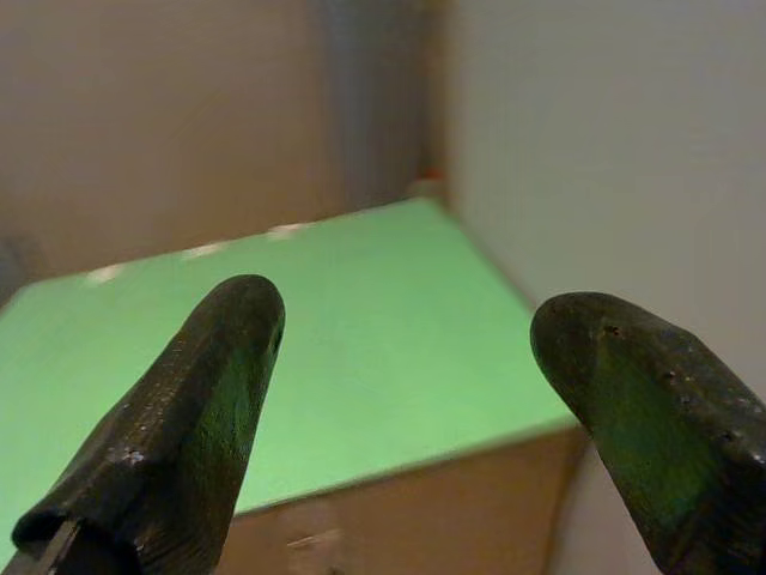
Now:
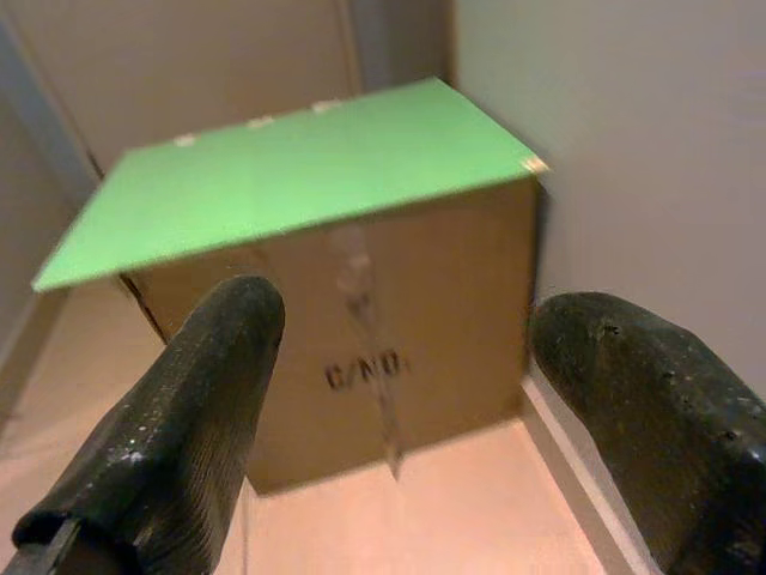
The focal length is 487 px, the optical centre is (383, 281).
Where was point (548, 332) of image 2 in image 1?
on the gripper
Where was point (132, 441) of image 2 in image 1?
on the gripper
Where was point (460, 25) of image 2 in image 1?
[456, 143]
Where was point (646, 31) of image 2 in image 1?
out of view
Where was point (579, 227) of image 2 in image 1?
hidden
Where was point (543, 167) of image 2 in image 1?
hidden
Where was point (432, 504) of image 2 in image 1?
out of view
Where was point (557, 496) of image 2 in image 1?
out of view
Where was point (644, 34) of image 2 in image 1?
out of view
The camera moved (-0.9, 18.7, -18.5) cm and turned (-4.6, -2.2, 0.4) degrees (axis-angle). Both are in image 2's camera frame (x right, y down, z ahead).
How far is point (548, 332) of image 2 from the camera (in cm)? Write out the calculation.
Match in image 1: it moves with the camera, so can't triangulate
Depth by eye ≈ 9.7 cm
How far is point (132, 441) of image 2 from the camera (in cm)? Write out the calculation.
Match in image 1: it moves with the camera, so can't triangulate
Depth by eye ≈ 5.7 cm
